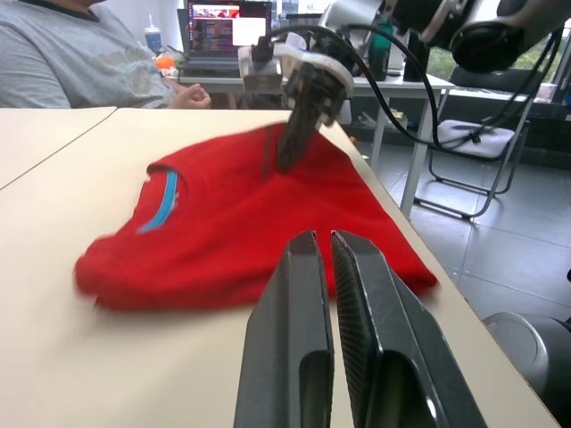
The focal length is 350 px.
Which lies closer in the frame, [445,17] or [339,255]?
[339,255]

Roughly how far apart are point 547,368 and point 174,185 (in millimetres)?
384

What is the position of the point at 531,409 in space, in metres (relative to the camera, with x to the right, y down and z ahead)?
(0.115, 0.091, 0.161)

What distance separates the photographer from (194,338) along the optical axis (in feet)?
0.608

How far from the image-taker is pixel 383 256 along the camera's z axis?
79mm

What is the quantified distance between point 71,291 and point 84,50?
0.795m

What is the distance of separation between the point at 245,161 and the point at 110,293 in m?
0.200

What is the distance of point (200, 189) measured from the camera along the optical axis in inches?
13.04

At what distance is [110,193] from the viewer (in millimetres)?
349

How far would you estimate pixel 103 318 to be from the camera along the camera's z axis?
0.199 m

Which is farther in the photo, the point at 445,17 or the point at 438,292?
the point at 445,17

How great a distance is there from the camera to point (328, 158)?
381 millimetres

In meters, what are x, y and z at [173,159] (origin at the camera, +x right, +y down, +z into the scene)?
(-0.126, -0.061, 0.396)

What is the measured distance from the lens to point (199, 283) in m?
0.213

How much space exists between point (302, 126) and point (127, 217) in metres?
0.186

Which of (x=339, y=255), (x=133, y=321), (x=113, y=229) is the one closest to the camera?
(x=339, y=255)

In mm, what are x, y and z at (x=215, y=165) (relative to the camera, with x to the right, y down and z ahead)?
(-73, -51, 370)

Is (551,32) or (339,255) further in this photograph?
(551,32)

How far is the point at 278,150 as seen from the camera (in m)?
0.368

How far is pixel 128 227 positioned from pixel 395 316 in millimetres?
263

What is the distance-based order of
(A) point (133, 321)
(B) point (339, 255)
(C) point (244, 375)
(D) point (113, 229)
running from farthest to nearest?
(D) point (113, 229), (A) point (133, 321), (B) point (339, 255), (C) point (244, 375)

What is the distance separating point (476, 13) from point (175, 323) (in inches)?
15.34

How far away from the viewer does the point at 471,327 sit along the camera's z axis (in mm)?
200
